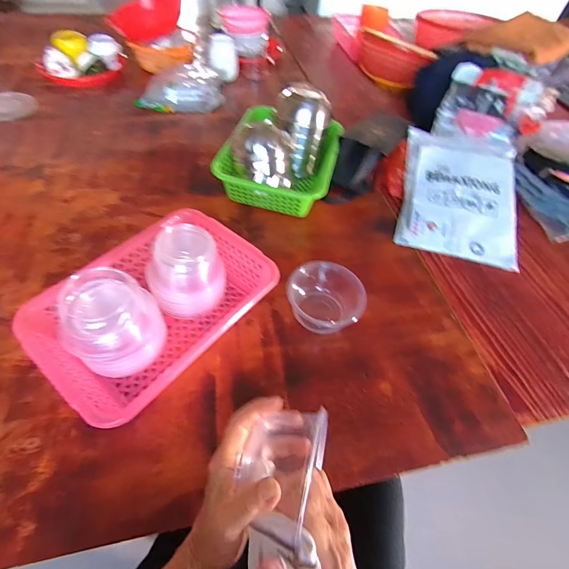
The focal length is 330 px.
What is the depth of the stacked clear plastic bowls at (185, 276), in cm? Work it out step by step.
Edge pixels: (185, 222), (185, 319)
Real size ≈ 14.7 cm
Size in the image = 319 - 222 = 97 px
Depth = focal length × real size / size in the image = 330 × 14.7 / 97 = 50.0 cm
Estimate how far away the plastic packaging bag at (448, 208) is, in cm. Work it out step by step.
Edge pixels: (411, 128), (517, 271)
Real size ≈ 36.9 cm
Size in the image = √((517 - 411)² + (271 - 128)²) = 178 px
Depth = focal length × real size / size in the image = 330 × 36.9 / 178 = 68.4 cm
